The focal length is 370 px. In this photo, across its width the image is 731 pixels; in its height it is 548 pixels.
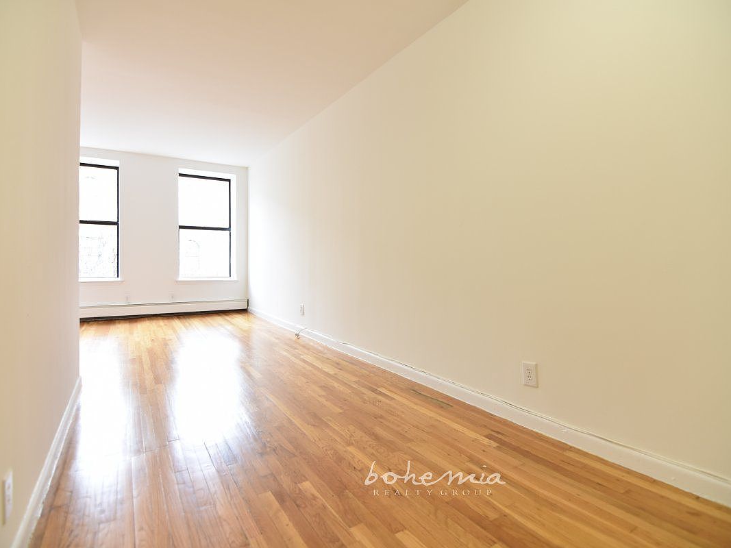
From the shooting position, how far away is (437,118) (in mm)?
2683

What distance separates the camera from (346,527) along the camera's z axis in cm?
126

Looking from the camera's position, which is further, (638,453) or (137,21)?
(137,21)

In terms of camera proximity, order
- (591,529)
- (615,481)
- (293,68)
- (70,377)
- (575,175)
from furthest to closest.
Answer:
(293,68), (70,377), (575,175), (615,481), (591,529)

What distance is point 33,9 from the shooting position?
1.33m

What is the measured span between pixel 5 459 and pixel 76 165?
207 centimetres

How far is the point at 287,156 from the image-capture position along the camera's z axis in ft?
16.7

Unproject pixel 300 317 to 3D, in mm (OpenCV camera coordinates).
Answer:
(-837, 555, 4719)

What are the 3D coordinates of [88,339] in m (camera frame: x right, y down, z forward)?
(-3.29, 0.77, 4.30)

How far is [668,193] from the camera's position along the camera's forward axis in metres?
1.58

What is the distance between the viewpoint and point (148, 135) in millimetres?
5050

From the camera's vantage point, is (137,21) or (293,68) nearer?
(137,21)

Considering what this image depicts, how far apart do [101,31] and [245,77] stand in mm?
1117

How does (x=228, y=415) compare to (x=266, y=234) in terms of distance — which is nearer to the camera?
(x=228, y=415)

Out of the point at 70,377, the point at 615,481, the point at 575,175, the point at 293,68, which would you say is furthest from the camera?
the point at 293,68

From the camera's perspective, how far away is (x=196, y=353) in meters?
3.69

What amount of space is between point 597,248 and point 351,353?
7.87ft

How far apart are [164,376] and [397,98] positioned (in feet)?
9.62

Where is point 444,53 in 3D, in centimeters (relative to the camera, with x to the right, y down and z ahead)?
(55, -155, 262)

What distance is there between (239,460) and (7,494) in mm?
844

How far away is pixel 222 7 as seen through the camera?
247 cm

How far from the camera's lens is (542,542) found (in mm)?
1215

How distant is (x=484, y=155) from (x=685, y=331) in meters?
1.38
